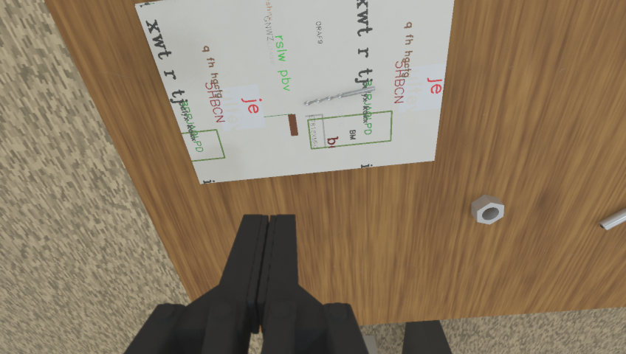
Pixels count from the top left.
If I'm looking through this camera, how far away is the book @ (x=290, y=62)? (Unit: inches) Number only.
9.0
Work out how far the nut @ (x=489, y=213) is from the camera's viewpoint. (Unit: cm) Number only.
32.2
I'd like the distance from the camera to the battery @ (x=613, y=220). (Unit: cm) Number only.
32.8
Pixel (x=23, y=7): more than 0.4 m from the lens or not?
yes
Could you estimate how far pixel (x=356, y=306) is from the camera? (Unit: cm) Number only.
41.3
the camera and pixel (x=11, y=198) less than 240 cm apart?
yes
